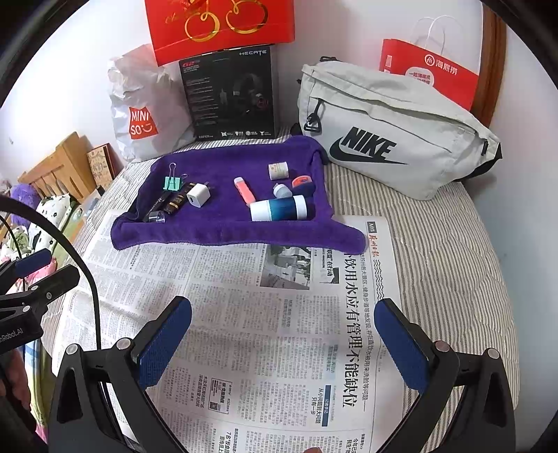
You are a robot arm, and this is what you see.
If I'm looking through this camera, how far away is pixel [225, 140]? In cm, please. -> I'd say 49.5 centimetres.
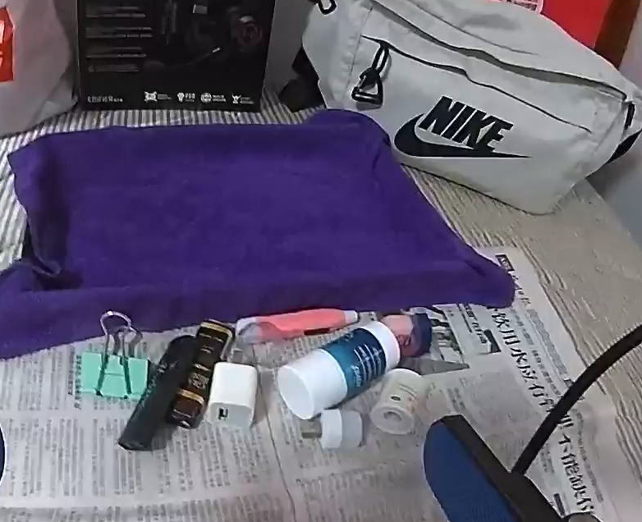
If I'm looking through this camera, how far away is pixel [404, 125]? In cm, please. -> I'd say 51.9 centimetres.
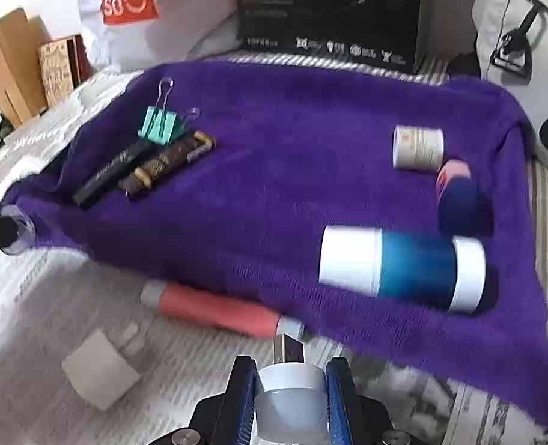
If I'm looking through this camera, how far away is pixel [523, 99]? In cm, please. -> I'd say 22.8 centimetres.
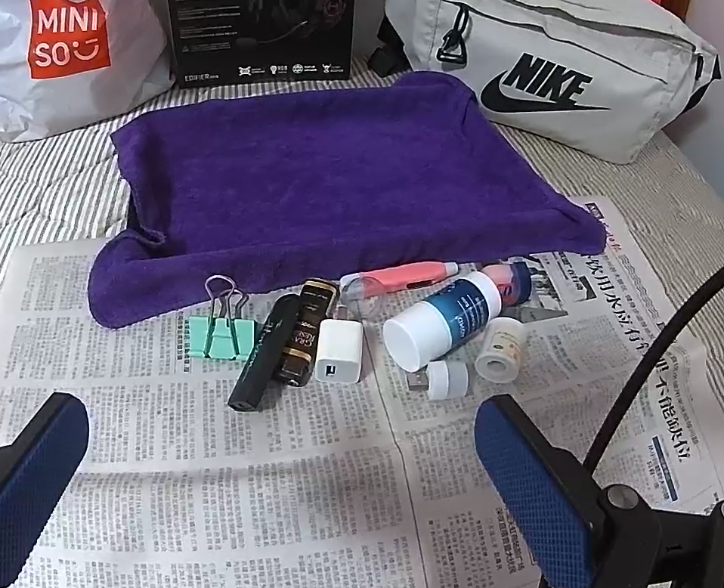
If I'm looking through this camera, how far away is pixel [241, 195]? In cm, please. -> I'd say 37.0 centimetres.
